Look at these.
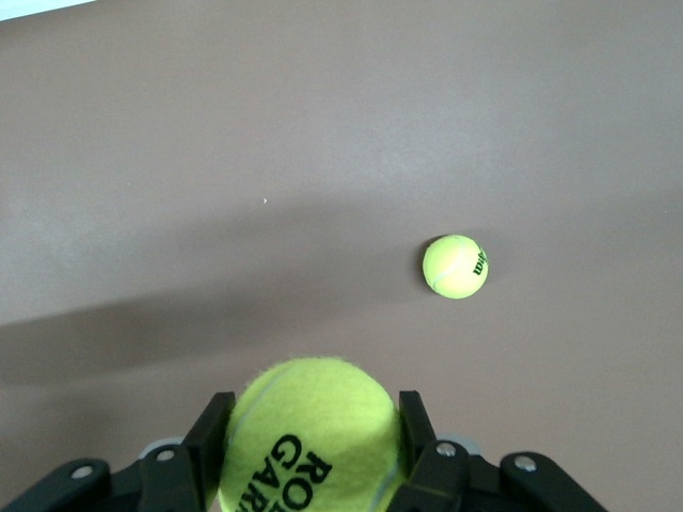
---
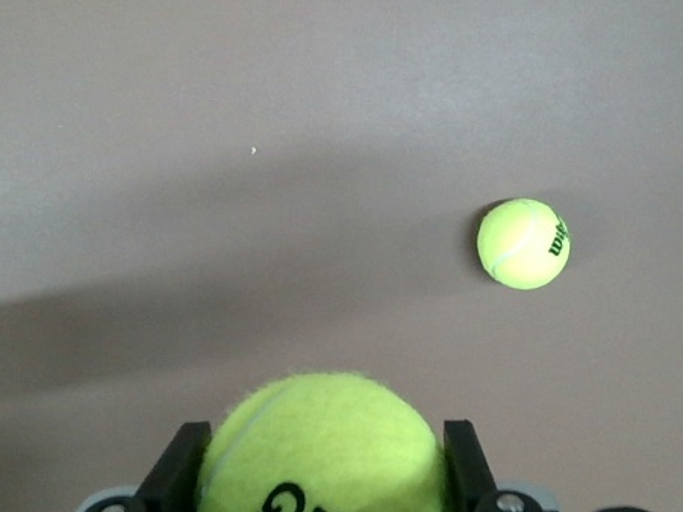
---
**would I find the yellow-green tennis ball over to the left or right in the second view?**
right

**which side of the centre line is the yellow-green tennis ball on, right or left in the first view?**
right

